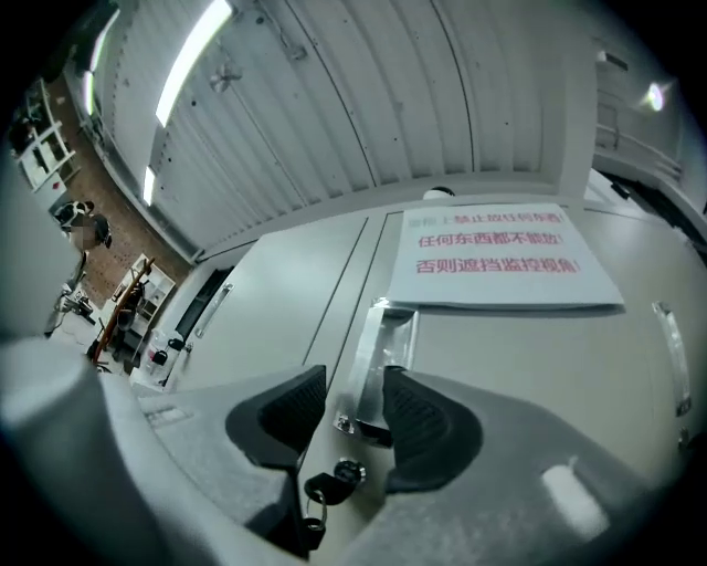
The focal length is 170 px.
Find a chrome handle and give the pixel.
(x=381, y=360)
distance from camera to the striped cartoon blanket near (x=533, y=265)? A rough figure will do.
not in view
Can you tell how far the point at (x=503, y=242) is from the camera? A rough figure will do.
about 126 millimetres
